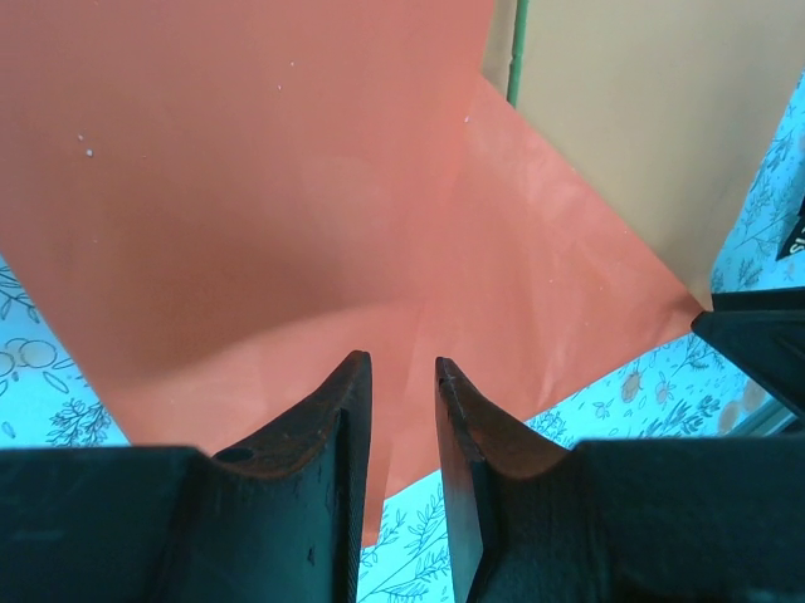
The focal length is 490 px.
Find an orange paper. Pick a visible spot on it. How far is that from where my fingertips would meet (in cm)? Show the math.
Where the fingertips would meet: pixel (401, 364), depth ≈ 14.9 cm
Orange paper: pixel (253, 191), depth ≈ 17.5 cm
Forward = object depth - fingertip depth = 17.5 - 14.9 = 2.6 cm
Right of the fingertips ≈ -5.3 cm
Down from the fingertips ≈ -5.8 cm
Total distance = sqrt(forward^2 + right^2 + down^2) = sqrt(2.6^2 + (-5.3)^2 + (-5.8)^2) = 8.3 cm
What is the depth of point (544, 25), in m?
0.225
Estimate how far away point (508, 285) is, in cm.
24.6
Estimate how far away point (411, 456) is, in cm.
23.5
